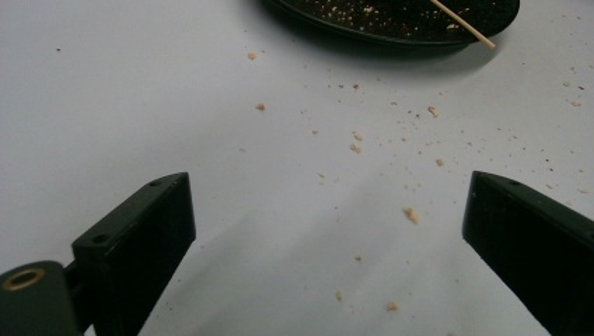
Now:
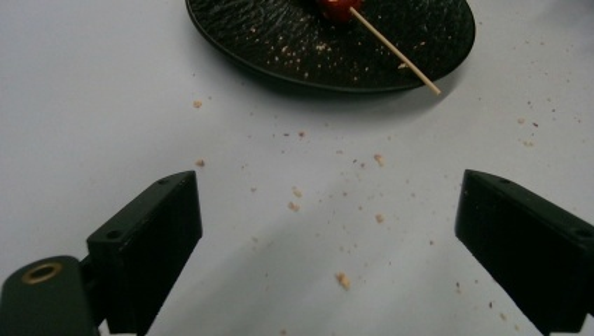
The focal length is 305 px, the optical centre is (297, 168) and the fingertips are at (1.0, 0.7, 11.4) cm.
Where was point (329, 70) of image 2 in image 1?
[381, 27]
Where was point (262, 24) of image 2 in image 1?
out of view
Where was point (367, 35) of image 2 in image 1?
[412, 2]
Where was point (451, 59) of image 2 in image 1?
[499, 21]
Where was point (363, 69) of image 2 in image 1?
[413, 28]
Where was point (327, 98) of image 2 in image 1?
[376, 57]
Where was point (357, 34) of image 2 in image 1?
[402, 1]
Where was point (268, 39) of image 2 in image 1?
[317, 0]
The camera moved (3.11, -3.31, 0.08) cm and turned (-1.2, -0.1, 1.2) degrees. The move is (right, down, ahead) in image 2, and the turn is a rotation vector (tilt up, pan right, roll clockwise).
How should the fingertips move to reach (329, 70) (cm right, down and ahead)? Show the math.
Same point in image 1: (381, 27)
Lens distortion: small
Without the rotation = (381, 27) rotated by (1.2, 0.1, -1.2) degrees = (379, 17)
Shift in y = 17 - 70 = -53 px
Pixels from centre = 17 - 168 = -151 px
Depth = (focal length * move down - pixels from centre * move ahead) / shift = (305 * (-3.31) - (-151) * 0.08) / (-53) = (-1009.55 - (-12.08)) / (-53) = -997.47 / (-53) = 18.8 cm
Right of the camera = (x - centre x) * depth / focal length = (329 - 297) * 18.8 / 305 = 2.0 cm
Down from the camera = (y - centre y) * depth / focal length = (70 - 168) * 18.8 / 305 = -6.0 cm
From the fingertips = (right, down, depth) - fingertips = (2.0, -6.0, 18.8) - (1.0, 0.7, 11.4) = (1.0, -6.7, 7.4) cm
Would the fingertips close on that exact spot? no
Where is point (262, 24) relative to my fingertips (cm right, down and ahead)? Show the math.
Same point in image 1: out of view, so can't triangulate
Depth by eye: about 21.0 cm
Right of the camera = (x - centre x) * depth / focal length = (262 - 297) * 21.0 / 305 = -2.4 cm
Down from the camera = (y - centre y) * depth / focal length = (24 - 168) * 21.0 / 305 = -9.9 cm
From the fingertips = (right, down, depth) - fingertips = (-2.4, -9.9, 21.0) - (1.0, 0.7, 11.4) = (-3.4, -10.6, 9.6) cm
Would the fingertips close on that exact spot? no
